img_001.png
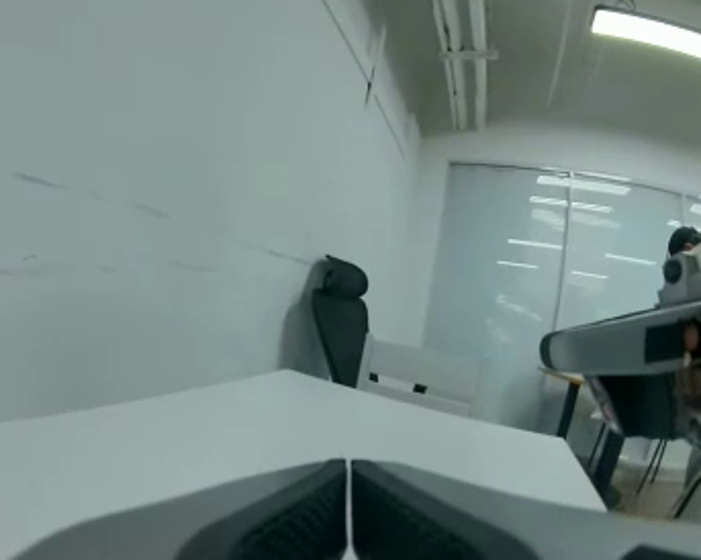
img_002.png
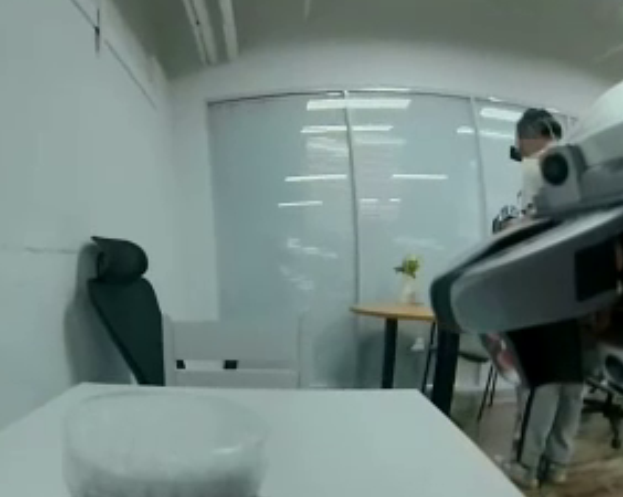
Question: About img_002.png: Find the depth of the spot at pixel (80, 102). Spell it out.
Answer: one hundred eight centimetres

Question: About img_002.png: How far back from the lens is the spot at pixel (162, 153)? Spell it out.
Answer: two hundred seventeen centimetres

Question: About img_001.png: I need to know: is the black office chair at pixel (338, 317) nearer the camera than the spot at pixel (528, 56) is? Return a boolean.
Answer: true

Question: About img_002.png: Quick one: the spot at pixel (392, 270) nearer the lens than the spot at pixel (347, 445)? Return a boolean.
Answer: false

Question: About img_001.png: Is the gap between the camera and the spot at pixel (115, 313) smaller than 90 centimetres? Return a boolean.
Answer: true

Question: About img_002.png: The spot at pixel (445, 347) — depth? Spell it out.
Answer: one hundred ninety-seven centimetres

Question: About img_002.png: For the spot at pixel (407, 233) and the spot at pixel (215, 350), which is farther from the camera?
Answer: the spot at pixel (407, 233)

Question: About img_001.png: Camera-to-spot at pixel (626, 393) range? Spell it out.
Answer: fifteen centimetres

